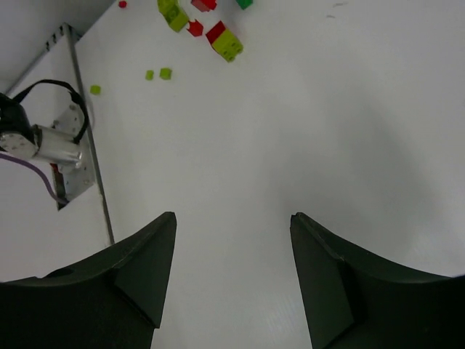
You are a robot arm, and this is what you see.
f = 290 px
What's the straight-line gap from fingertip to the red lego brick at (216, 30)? 35.1 cm
